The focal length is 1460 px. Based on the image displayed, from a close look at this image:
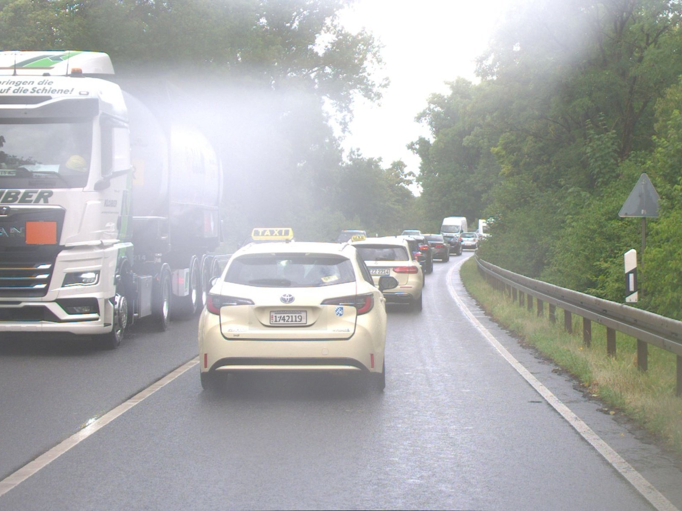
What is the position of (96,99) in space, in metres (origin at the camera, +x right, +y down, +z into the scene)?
(-3.18, -2.02, 19.01)

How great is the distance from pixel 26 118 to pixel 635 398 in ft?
31.4

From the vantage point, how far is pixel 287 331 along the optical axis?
42.1 feet

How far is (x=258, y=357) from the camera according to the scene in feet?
42.0

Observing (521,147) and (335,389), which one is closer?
(335,389)

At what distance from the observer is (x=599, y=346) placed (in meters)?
18.8

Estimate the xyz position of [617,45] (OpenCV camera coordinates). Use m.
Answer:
(8.68, -6.57, 45.76)

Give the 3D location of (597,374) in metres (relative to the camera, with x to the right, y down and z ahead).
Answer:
(2.61, 1.20, 14.83)

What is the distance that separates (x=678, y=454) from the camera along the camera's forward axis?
10098 mm

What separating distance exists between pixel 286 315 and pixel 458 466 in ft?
11.6

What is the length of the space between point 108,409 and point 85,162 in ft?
23.5

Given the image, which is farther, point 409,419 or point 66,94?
point 66,94

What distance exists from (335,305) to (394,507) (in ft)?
15.7

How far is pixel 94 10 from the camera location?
53.9m

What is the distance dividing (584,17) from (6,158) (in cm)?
2731

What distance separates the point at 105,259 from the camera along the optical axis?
18747mm

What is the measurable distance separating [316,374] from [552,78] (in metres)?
30.3

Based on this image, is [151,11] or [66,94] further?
[151,11]

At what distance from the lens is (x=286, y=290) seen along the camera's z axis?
12.8 meters

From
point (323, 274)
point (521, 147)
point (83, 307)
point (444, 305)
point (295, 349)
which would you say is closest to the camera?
point (295, 349)

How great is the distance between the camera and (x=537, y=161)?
235 ft

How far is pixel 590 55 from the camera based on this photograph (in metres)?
43.0

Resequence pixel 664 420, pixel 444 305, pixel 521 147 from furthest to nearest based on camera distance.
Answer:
pixel 521 147 > pixel 444 305 > pixel 664 420
